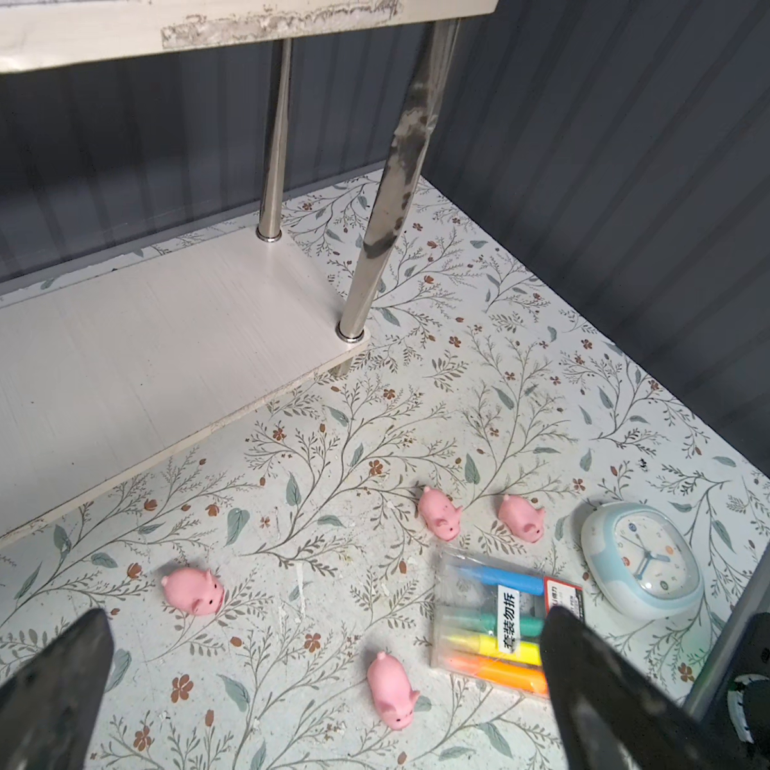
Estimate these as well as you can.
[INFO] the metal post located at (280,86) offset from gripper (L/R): 0.034 m left
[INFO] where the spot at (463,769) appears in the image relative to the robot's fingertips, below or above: below
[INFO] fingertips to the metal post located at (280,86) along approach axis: 0.389 m
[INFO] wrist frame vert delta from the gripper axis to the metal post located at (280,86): 0.137 m up
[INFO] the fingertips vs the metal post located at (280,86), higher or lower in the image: lower
